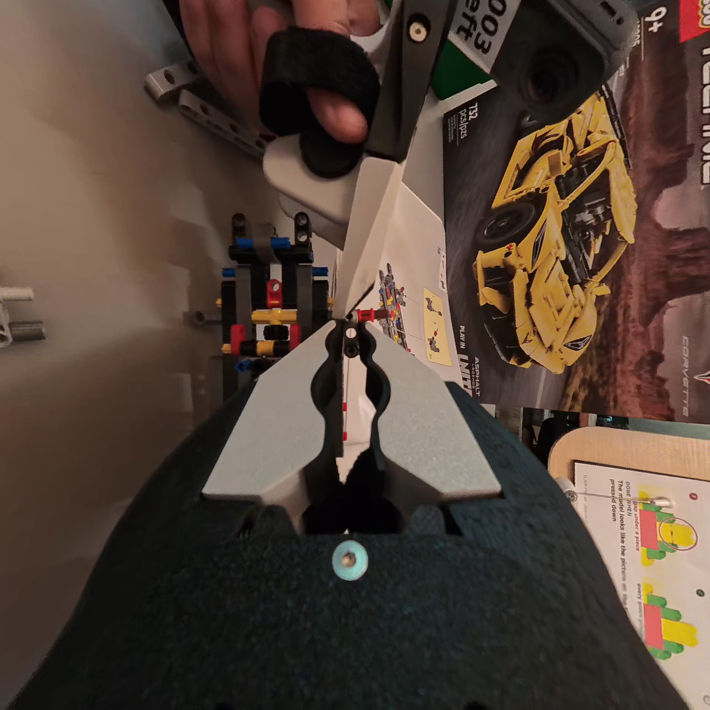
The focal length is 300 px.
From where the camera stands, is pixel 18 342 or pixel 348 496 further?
pixel 348 496

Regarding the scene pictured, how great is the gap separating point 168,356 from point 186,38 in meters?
0.15

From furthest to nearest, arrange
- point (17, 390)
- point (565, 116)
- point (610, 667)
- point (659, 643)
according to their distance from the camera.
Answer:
1. point (659, 643)
2. point (565, 116)
3. point (17, 390)
4. point (610, 667)

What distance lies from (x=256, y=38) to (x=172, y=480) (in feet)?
0.55

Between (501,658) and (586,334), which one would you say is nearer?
(501,658)

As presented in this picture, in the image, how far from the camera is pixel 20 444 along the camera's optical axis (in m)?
0.12

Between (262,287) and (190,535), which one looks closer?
(190,535)

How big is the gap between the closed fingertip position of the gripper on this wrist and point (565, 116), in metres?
0.15

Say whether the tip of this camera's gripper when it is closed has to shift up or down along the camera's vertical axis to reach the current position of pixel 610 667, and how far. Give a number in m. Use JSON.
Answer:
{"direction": "down", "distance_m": 0.056}

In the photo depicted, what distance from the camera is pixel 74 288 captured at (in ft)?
0.42

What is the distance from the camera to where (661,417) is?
0.910 ft

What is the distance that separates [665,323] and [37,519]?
448 mm

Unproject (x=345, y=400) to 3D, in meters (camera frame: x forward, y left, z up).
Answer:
(0.236, 0.008, -0.036)

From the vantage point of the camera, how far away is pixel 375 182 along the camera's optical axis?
4.49 inches

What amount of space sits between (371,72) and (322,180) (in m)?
0.04

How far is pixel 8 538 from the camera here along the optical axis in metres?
0.11

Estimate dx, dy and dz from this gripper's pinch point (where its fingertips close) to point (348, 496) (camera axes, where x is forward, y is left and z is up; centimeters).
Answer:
(5.0, 0.3, -11.1)

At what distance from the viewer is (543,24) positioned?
0.426 ft

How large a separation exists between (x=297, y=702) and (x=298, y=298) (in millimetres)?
129

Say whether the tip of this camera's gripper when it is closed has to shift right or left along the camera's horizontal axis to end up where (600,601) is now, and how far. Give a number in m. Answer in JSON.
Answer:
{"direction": "right", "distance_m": 0.040}

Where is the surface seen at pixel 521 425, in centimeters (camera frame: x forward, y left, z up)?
(270.4, -150.9, -63.6)

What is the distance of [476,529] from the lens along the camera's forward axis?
0.188 ft

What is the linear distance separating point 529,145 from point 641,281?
18.9cm

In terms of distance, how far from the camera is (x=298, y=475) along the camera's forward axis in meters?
0.07

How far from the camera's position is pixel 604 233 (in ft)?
0.97

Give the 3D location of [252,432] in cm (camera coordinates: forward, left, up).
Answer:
(7.8, 2.7, -2.0)

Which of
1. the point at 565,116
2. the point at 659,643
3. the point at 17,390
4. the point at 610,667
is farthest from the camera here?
the point at 659,643
